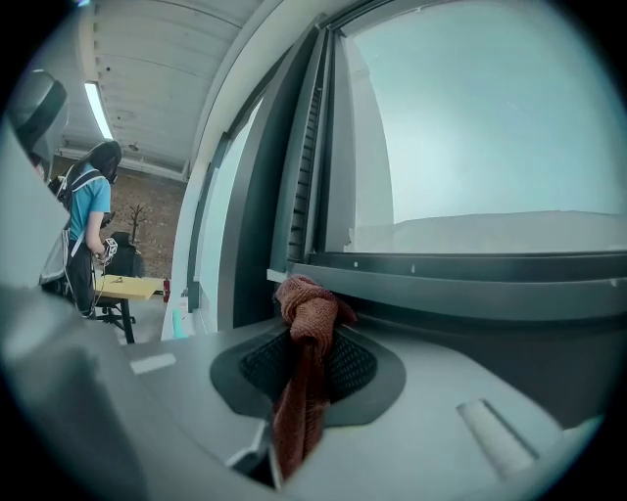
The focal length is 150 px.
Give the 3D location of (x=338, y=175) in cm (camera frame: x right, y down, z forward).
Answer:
(2.7, -8.0, 15.5)

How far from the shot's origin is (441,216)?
11.2 cm

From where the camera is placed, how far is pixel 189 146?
176.3 cm

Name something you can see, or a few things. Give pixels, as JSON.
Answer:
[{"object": "red cloth", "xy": [299, 390]}]

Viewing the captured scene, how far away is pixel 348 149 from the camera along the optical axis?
0.174 m

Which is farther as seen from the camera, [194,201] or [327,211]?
[194,201]

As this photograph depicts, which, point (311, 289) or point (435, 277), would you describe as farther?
point (311, 289)

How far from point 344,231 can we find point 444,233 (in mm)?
100

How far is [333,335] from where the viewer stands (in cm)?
8.2

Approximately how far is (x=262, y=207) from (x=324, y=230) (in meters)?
0.065

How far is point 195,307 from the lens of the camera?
4.364 feet

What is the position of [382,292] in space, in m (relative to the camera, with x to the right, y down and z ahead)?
(0.033, 0.022, 0.067)

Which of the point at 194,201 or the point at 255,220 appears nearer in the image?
the point at 255,220

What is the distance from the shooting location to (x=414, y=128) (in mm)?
129

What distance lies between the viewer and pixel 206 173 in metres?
2.094

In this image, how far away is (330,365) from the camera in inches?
3.20

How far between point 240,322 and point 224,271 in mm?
59

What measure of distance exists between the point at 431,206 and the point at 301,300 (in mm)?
145
